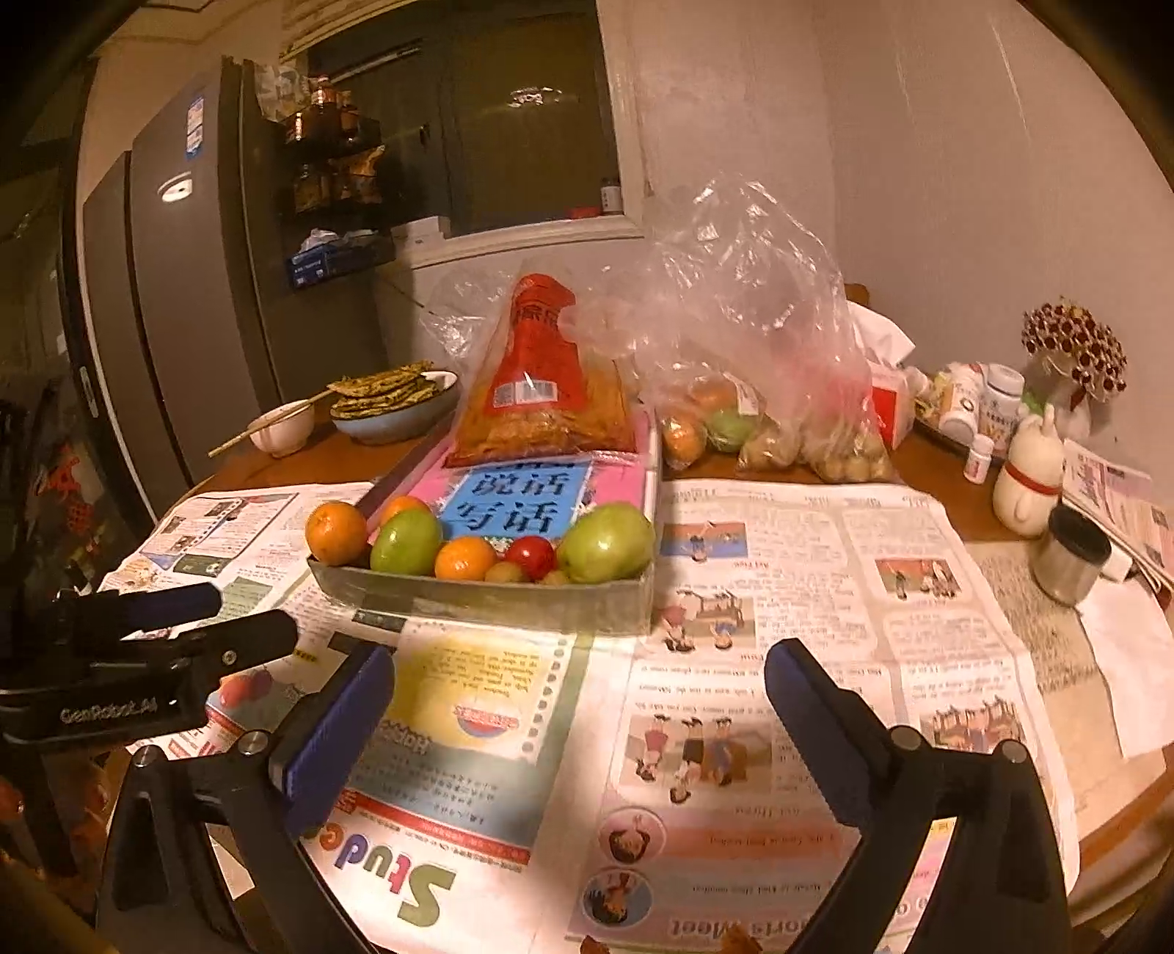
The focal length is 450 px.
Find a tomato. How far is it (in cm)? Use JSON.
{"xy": [532, 555], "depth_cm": 26.1}
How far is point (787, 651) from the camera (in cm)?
9.7
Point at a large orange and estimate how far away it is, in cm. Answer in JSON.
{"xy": [467, 558], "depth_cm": 25.6}
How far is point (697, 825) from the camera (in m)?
0.148
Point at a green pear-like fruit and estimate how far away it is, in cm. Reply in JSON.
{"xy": [609, 541], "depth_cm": 21.6}
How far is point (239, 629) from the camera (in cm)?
12.3
